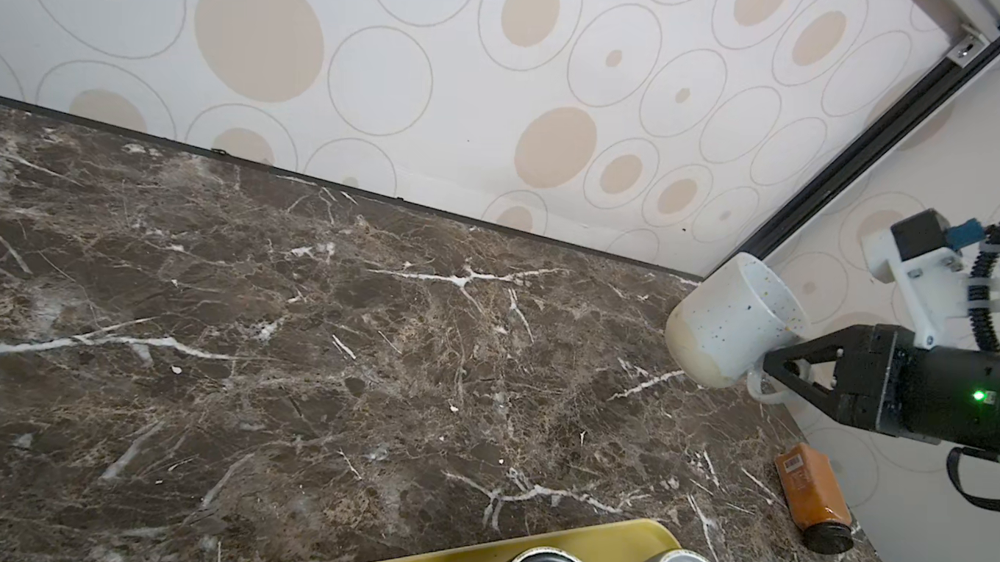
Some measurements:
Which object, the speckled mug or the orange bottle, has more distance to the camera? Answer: the orange bottle
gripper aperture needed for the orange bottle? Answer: 5.8 centimetres
